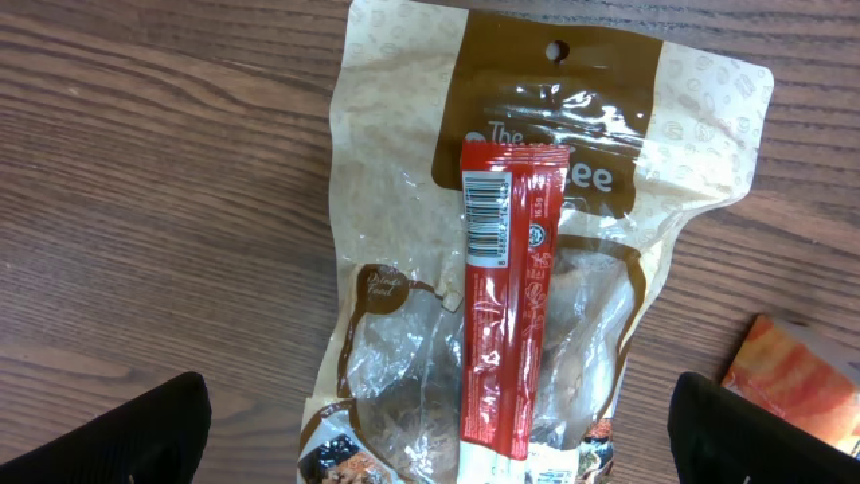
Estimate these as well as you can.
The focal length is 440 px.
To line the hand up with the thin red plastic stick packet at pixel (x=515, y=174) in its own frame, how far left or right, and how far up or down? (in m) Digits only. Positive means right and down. [0.03, -0.03]
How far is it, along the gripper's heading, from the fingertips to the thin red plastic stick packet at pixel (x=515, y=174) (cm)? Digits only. 6
